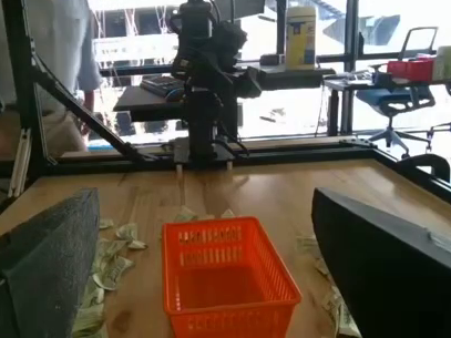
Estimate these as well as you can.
The lateral move that lines the hand up with the orange tray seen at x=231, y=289 is 0.049 meters to the right.
On the wrist cam picture, the orange tray is away from where the fingers aim, vertically, by 0.230 meters down.
Along the camera's viewing axis, the orange tray is 0.385 meters out.
